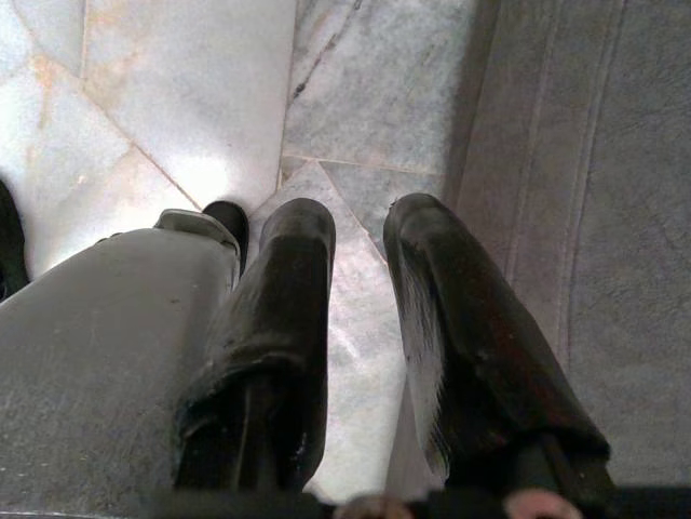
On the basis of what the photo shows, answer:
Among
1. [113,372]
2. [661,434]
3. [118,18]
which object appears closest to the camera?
[113,372]

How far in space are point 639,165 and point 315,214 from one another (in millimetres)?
246

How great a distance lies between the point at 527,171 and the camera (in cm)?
31.6

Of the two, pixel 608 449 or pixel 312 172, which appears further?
pixel 312 172

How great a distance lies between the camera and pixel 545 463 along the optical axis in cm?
6.4

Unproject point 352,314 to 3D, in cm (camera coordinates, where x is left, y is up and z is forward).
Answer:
(-1.2, -9.2, 67.2)

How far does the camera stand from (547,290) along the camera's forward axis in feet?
0.959

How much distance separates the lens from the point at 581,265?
27.5 centimetres

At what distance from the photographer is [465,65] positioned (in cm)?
63.5

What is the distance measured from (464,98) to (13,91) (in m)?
0.611

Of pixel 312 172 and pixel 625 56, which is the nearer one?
pixel 625 56

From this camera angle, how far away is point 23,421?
9.0 centimetres

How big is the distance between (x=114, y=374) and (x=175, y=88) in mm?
567

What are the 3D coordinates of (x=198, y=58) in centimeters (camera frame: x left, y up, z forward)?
(20.0, 26.6, 58.7)

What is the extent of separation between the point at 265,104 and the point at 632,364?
522 millimetres

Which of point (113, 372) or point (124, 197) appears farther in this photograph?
point (124, 197)

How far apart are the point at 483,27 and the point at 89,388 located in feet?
2.301

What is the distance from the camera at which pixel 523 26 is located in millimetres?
340

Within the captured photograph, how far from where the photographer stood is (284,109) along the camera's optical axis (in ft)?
1.980

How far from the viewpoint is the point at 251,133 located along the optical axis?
23.65 inches

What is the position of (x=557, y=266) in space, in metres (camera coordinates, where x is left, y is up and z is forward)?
(-0.142, -0.008, 0.288)

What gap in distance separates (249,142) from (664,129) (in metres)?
0.484

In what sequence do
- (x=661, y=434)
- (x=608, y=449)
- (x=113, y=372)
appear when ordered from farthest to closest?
(x=661, y=434)
(x=113, y=372)
(x=608, y=449)
